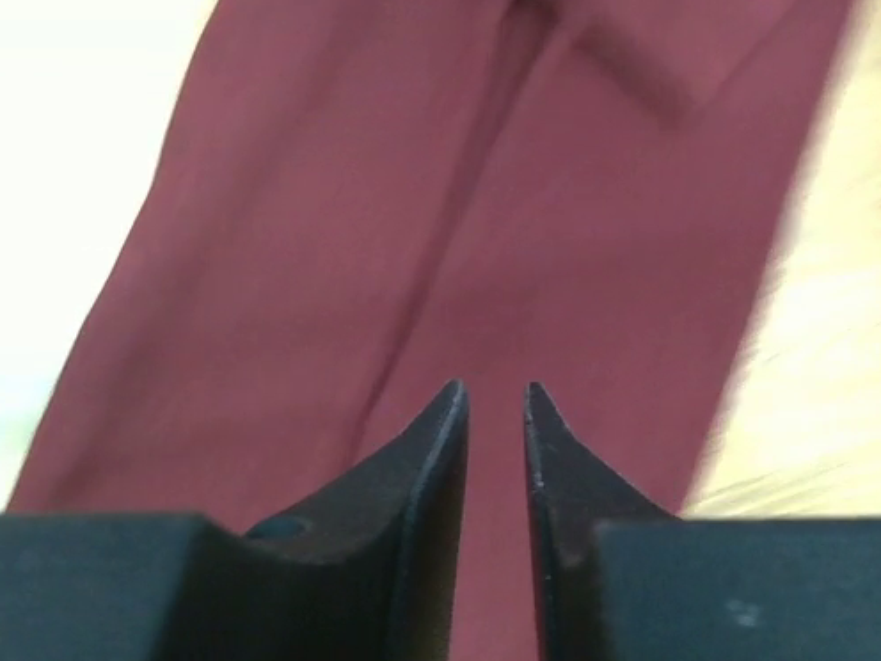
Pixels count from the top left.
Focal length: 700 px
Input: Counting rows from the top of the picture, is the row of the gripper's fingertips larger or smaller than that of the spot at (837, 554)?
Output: The row number is smaller for the gripper's fingertips.
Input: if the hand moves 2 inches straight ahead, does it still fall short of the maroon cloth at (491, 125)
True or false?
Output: True
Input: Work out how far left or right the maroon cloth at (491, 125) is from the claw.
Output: Around 0.2 inches left.
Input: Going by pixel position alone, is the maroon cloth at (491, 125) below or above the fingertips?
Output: In the camera image, the maroon cloth at (491, 125) is above the fingertips.
